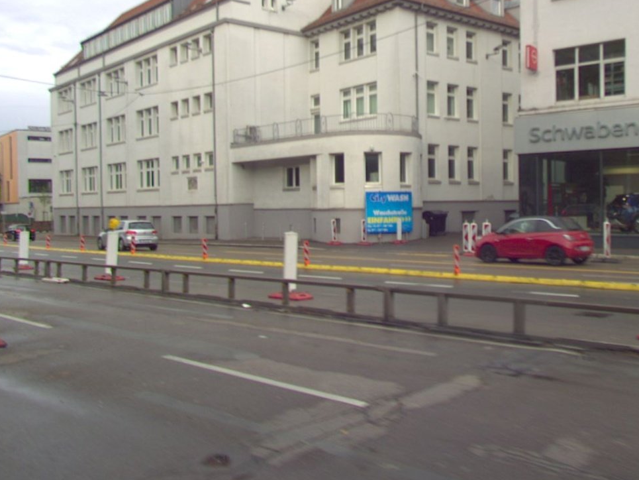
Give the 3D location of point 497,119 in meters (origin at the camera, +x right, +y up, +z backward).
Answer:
(11.94, 7.82, -43.30)

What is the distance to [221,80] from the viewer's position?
4171 cm

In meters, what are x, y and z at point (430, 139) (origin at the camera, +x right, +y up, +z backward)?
(6.71, 5.93, -39.57)

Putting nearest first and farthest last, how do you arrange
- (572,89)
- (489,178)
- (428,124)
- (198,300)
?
(198,300) → (572,89) → (428,124) → (489,178)

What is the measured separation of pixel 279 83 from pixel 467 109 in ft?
41.3

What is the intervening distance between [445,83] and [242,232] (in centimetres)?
1566

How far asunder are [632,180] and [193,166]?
27533mm

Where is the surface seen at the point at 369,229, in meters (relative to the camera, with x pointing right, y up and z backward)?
(2.65, 0.57, -34.41)

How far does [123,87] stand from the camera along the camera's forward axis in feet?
173

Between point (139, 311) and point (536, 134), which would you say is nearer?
point (139, 311)

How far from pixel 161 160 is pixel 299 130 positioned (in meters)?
10.9

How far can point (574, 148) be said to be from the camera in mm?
26158

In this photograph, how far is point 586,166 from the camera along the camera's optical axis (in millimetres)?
56081

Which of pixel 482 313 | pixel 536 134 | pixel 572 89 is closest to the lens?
pixel 482 313

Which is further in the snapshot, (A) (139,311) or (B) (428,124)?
(B) (428,124)

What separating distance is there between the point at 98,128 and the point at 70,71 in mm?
9266

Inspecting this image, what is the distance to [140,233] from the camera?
30602mm

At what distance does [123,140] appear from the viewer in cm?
5427

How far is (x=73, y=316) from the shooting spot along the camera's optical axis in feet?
34.6

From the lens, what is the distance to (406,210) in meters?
35.1

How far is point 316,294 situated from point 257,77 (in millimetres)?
31728

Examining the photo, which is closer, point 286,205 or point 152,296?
point 152,296

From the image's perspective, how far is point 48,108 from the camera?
2594 inches
